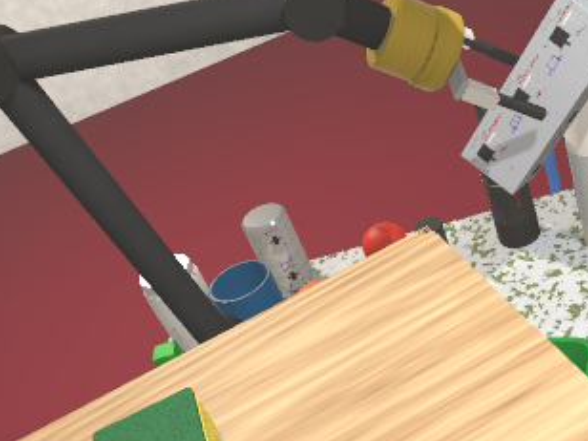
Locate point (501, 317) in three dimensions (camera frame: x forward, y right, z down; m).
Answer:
(0.461, 0.120, 0.056)

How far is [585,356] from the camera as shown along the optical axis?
0.85 metres

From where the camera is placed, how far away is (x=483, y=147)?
0.87 m

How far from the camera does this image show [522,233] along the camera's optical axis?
1.09m

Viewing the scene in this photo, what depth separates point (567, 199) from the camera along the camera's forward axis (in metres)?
1.16

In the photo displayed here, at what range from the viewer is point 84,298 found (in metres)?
2.89

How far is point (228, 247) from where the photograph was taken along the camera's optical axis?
2.82 meters

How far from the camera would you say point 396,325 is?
49.2 centimetres

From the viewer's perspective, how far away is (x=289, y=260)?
3.920 feet

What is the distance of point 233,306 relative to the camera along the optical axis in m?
1.11
